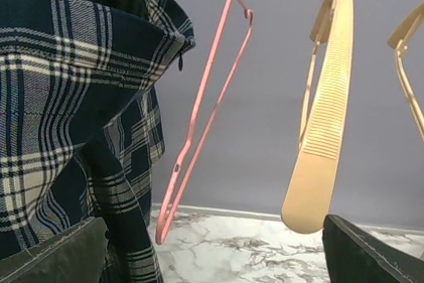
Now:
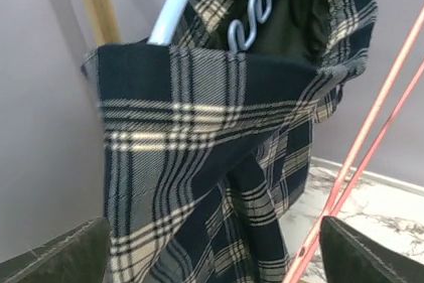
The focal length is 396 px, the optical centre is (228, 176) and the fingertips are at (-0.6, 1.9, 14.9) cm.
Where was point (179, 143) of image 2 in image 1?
[62, 72]
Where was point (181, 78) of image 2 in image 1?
[60, 16]
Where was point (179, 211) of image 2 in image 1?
[62, 151]
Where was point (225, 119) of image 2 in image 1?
[98, 58]
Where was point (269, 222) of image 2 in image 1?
[132, 208]
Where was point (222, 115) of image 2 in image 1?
[96, 53]
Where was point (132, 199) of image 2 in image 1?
[23, 117]
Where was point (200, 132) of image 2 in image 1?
[79, 65]
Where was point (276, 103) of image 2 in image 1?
[135, 57]
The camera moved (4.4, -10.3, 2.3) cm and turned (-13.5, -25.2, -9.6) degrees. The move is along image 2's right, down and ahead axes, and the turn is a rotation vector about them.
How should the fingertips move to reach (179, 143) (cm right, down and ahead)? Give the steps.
Same point in image 1: (62, 72)
Lens distortion: small
With the camera's turn undone = (62, 72) rotated by (13.5, 25.2, 9.6) degrees = (266, -38)
Parallax in y = -38 - 143 = -181 px
Pixels from centre = -38 - 176 = -214 px
Depth = (focal length × move down - pixels from centre × move ahead) / parallax = (396 × (-10.3) - (-214) × 2.3) / (-181) = (-4078.8 - (-492.2)) / (-181) = -3586.6 / (-181) = 19.8 cm
Right of the camera = (x - centre x) × depth / focal length = (179 - 228) × 19.8 / 396 = -2.5 cm
Down from the camera = (y - centre y) × depth / focal length = (143 - 176) × 19.8 / 396 = -1.6 cm
Offset = (right, down, depth) - fingertips = (-2.5, -1.6, 19.8) - (-0.6, 1.9, 14.9) = (-1.9, -3.5, 4.9) cm
Between the fingers? no
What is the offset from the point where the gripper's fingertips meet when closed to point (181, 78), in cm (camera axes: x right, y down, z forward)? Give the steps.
Same point in image 1: (60, 16)
Lens distortion: small
With the camera's turn undone = (60, 16) rotated by (13.5, 25.2, 9.6) degrees = (272, -104)
Parallax in y = -104 - 78 = -182 px
Pixels from centre = -104 - 176 = -280 px
Depth = (focal length × move down - pixels from centre × move ahead) / parallax = (396 × (-10.3) - (-280) × 2.3) / (-182) = (-4078.8 - (-644)) / (-182) = -3434.8 / (-182) = 18.9 cm
Right of the camera = (x - centre x) × depth / focal length = (181 - 228) × 18.9 / 396 = -2.2 cm
Down from the camera = (y - centre y) × depth / focal length = (78 - 176) × 18.9 / 396 = -4.7 cm
Offset = (right, down, depth) - fingertips = (-2.2, -4.7, 18.9) - (-0.6, 1.9, 14.9) = (-1.6, -6.6, 4.0) cm
Between the fingers? no
